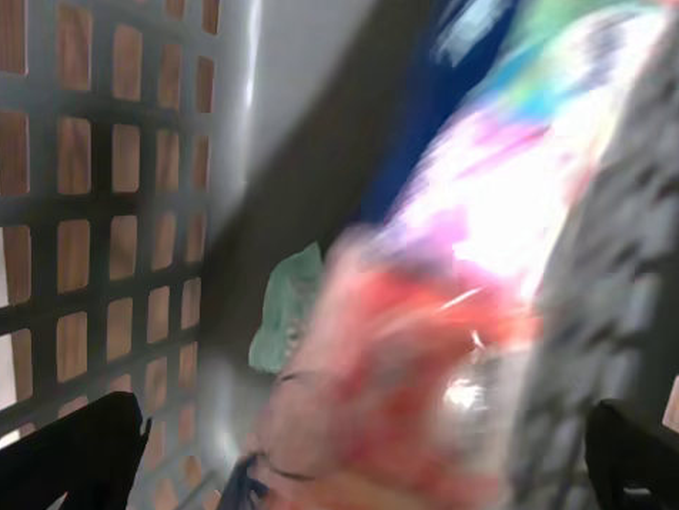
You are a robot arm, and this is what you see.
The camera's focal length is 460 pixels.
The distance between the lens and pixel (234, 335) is 0.274 meters.
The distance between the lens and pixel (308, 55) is 0.241 meters.
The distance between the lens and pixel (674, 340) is 0.208 meters.
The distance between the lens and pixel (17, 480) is 0.066 meters.
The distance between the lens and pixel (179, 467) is 0.254 meters.
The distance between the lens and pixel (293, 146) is 0.251 meters.
